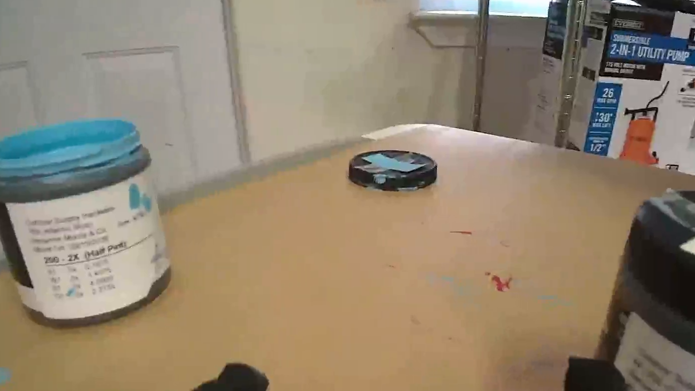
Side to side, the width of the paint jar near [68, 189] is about 6.7 cm.
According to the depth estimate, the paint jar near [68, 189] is 17.5 cm from the camera.
